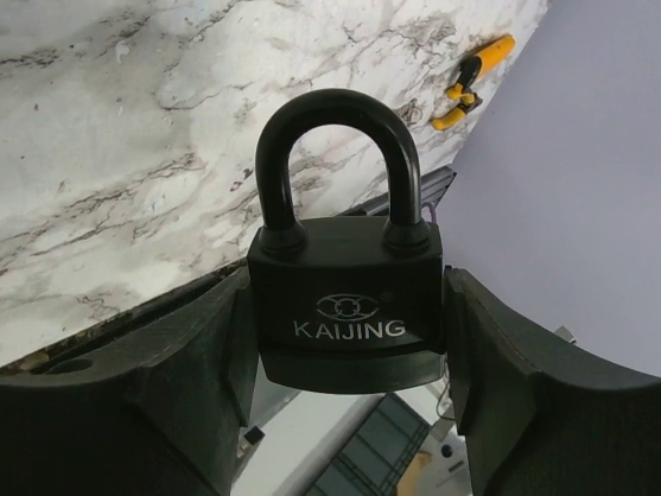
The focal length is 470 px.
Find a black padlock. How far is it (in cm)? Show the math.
Position in the image: (345, 287)
Endpoints: (251, 243), (439, 239)
Size in pixels = √((439 − 251)² + (243 − 239)²) = 188 px
Real size ≈ 5.2 cm
Depth = focal length × real size ÷ size in pixels = 470 × 5.2 ÷ 188 = 13.0 cm
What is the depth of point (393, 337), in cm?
13.0
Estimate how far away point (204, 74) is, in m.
0.22
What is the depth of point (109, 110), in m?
0.19
